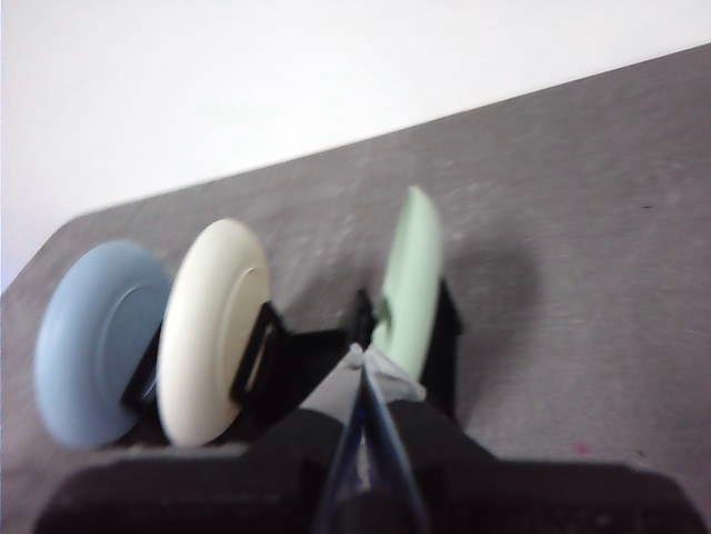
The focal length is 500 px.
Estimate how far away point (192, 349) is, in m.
0.356
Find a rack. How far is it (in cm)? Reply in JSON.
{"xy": [322, 357], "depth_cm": 51.0}
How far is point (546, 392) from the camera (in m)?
0.400
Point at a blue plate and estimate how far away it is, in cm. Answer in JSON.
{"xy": [101, 338], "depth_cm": 44.4}
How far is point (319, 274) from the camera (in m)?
0.611
